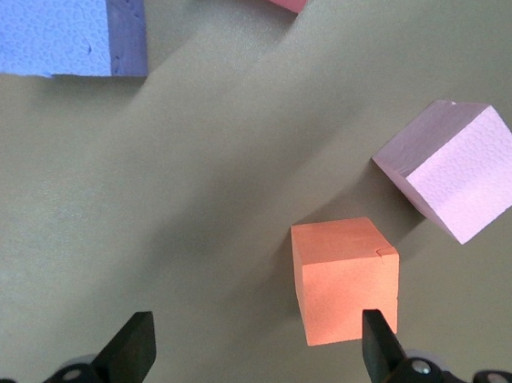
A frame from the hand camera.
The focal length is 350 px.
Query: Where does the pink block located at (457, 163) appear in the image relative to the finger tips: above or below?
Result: above
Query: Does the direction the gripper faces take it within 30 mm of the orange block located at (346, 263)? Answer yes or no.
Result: no
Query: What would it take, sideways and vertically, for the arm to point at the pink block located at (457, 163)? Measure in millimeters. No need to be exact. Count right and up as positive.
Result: [+108, +69]
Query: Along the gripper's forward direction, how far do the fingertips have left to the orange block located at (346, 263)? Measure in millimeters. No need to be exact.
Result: 45
